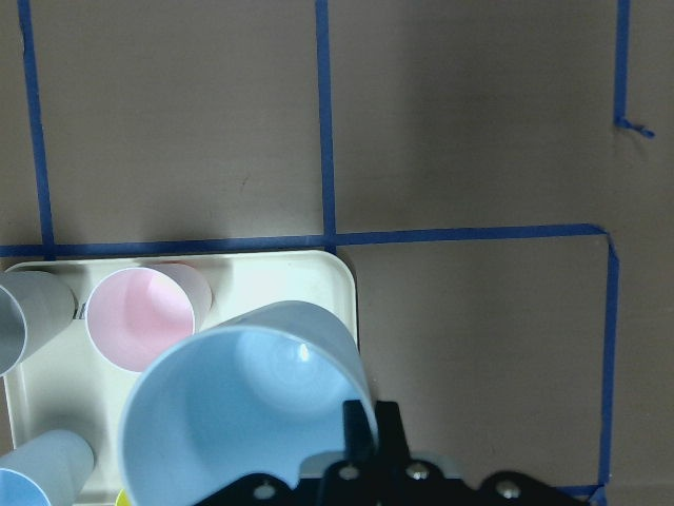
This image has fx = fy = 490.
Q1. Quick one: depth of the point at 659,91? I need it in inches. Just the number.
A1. 15.6

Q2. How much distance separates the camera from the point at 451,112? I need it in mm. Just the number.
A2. 399

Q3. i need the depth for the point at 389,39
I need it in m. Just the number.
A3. 0.392

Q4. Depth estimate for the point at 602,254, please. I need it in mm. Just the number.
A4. 414

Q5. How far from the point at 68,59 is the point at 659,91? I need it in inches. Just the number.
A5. 18.9

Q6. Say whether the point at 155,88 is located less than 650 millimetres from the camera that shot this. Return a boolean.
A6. true

